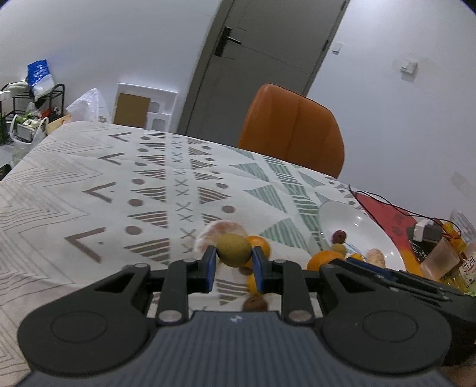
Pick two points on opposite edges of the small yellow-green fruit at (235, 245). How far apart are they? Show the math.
Real size ≈ 2.1 cm
Edge pixels: (227, 264), (240, 235)
Apparent size = sqrt((240 - 227)^2 + (264 - 235)^2) = 32 px
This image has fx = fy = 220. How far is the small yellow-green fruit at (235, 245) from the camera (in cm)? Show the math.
Distance = focal length * real size / apparent size = 220 * 2.1 / 32 = 14.4 cm
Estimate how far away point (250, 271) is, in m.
0.241
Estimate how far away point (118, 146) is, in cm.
33.9
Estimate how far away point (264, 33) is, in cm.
124.4
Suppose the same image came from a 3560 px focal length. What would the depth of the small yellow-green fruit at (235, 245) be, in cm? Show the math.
Distance = focal length * real size / apparent size = 3560 * 2.1 / 32 = 233.6 cm
